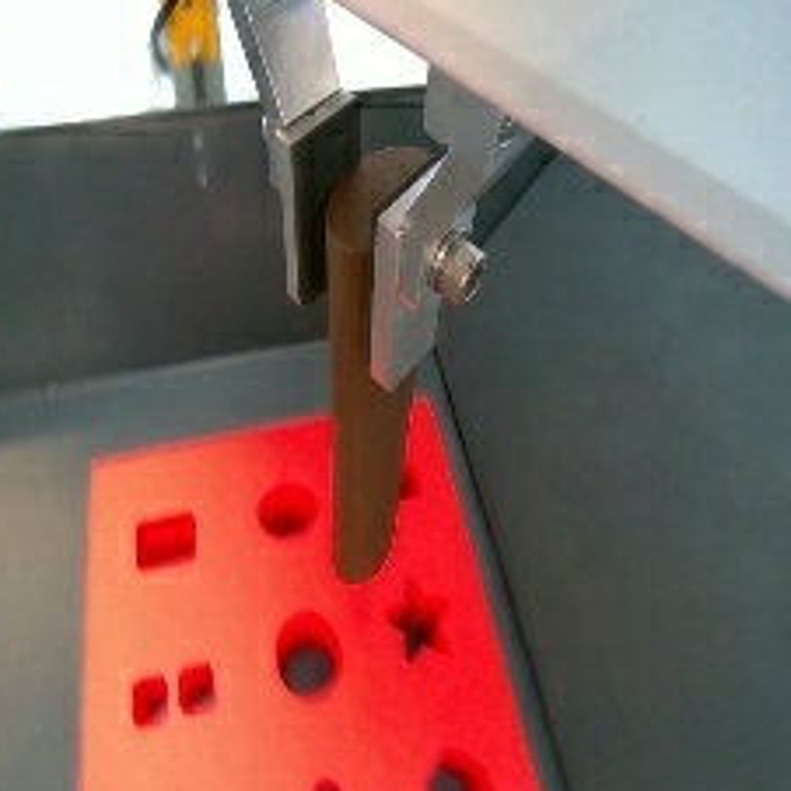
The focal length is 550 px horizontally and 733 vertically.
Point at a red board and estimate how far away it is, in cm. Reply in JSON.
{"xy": [246, 705], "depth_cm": 29.0}
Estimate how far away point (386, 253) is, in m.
0.125
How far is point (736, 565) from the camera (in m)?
0.283
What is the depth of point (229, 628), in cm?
30.7
